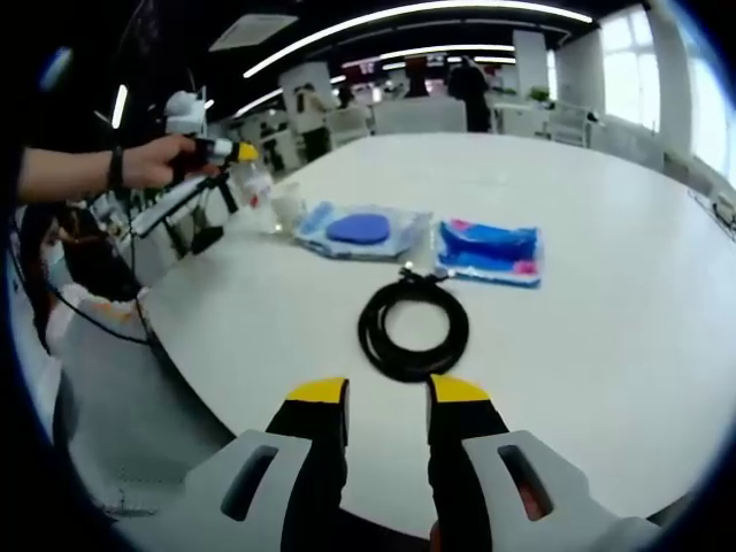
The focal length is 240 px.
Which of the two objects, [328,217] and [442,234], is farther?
[328,217]

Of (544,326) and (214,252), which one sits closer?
(544,326)

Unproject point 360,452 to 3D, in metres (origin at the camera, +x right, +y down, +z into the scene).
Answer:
(-0.015, 0.139, 0.147)

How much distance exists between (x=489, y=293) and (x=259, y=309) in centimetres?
27.8

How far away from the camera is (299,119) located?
284.6 centimetres

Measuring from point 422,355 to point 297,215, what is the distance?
0.315m

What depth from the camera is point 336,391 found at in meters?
0.082

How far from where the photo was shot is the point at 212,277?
37.2 centimetres

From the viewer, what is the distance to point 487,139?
777 mm

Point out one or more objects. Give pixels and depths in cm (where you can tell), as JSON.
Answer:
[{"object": "cable", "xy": [412, 326]}, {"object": "cup", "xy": [285, 212], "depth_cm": 38.5}, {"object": "packet", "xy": [488, 250], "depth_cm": 27.4}, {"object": "pouch", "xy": [362, 230], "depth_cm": 36.2}]

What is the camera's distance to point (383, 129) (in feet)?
3.621

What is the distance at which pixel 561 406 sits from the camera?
5.24 inches

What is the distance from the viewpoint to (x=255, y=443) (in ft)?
0.154

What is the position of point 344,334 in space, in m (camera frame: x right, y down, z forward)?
(-0.036, 0.065, 0.239)

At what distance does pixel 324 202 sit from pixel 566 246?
1.352 feet

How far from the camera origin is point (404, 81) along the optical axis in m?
2.979

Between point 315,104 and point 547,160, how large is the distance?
327.8 centimetres

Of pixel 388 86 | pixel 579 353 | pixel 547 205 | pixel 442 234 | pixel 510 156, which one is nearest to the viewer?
pixel 579 353
